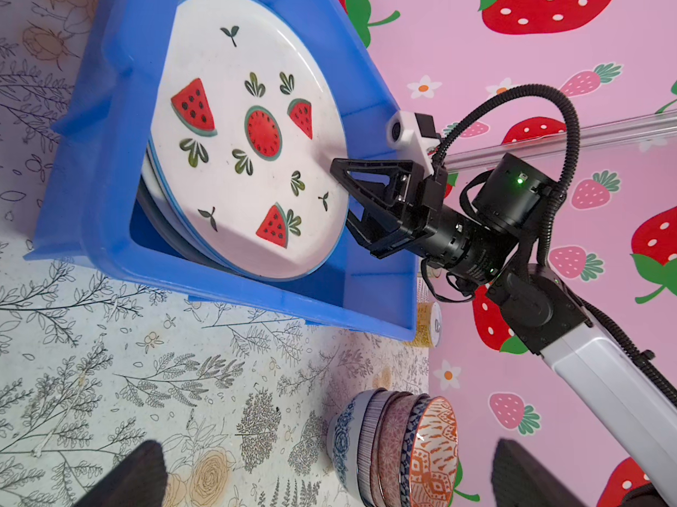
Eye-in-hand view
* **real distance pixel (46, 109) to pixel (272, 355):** 25.0 cm.
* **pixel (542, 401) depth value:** 75.1 cm.
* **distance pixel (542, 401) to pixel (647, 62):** 60.1 cm.
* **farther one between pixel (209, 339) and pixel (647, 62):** Pixel (647, 62).
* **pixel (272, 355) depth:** 35.8 cm.
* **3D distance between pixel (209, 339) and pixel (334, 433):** 19.7 cm.
